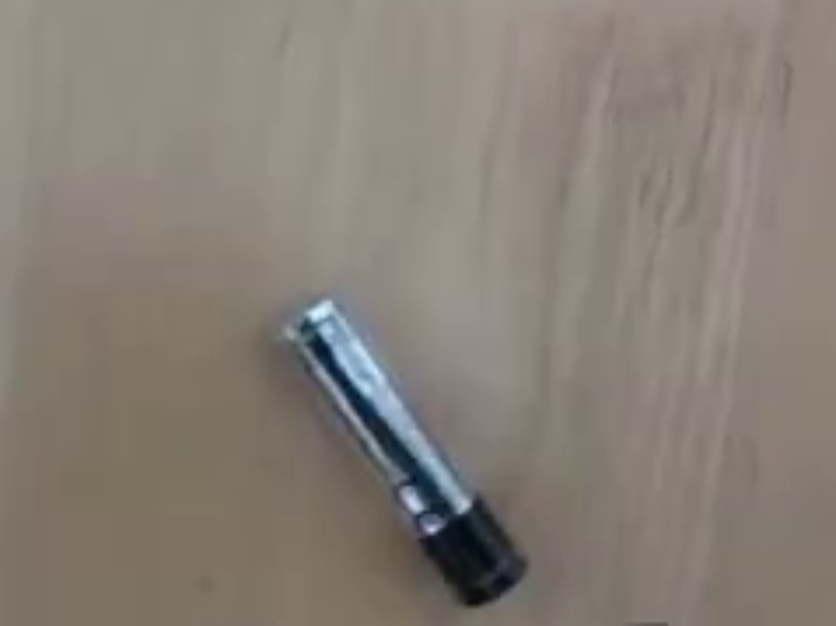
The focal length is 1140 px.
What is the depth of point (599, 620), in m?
0.147
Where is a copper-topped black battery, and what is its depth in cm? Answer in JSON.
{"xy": [459, 536], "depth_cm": 13.8}
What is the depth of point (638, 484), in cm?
14.6
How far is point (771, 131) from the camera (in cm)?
14.4
